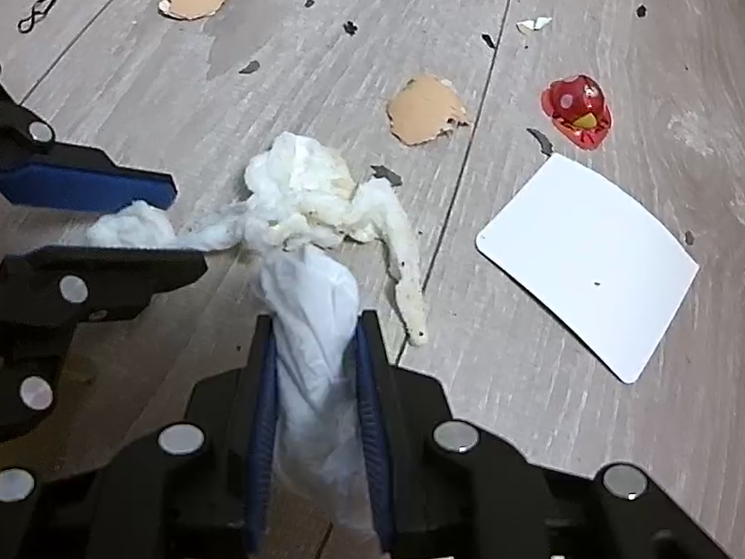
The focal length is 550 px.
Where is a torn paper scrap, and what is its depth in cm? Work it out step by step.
Location: (426, 107)
Endpoints: (389, 123), (456, 93)
Size in the image = √((456 − 389)² + (123 − 93)²) = 73 px
Real size ≈ 2.7 cm
Depth = focal length × real size / size in the image = 550 × 2.7 / 73 = 20.3 cm
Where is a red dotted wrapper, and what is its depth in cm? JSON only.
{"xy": [577, 107], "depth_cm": 19.1}
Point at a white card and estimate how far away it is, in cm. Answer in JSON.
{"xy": [571, 237], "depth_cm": 17.1}
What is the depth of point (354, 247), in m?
0.170
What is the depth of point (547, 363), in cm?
15.1
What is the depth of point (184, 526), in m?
0.062
